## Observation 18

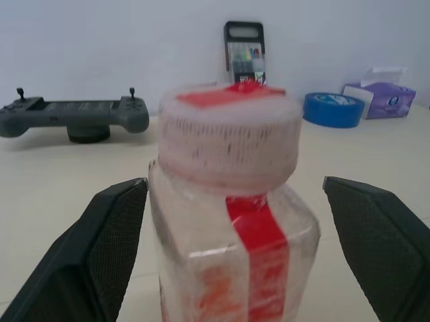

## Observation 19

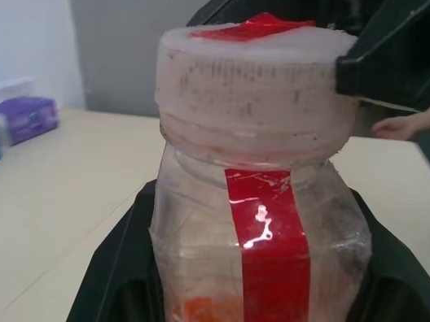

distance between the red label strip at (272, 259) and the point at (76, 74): 88.4 cm
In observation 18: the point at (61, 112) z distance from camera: 38.5 cm
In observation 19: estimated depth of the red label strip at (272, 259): 5.6 cm
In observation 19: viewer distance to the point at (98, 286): 5.8 cm
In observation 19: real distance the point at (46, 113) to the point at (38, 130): 3.9 cm
